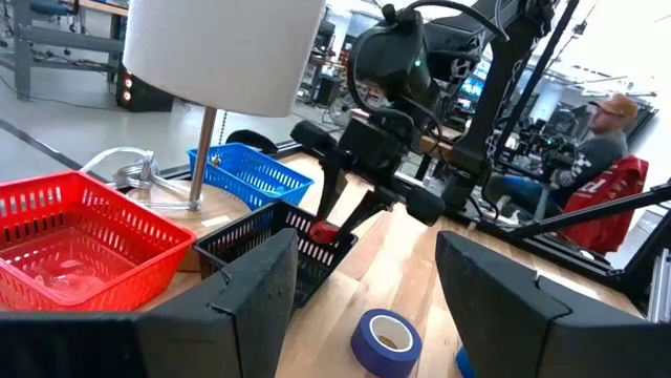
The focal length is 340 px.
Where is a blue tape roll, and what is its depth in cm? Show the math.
Location: (388, 351)
Opposite edges: (356, 329), (417, 360)
Span in the image = √((417 - 356)² + (360 - 329)²) = 68 px
Real span ≈ 6.0 cm
Distance = focal length × real span / span in the image = 340 × 6.0 / 68 = 30.0 cm
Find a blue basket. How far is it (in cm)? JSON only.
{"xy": [245, 163], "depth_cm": 55.5}
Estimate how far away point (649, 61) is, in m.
3.451
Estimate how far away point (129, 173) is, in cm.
38.2
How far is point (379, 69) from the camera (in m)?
0.314
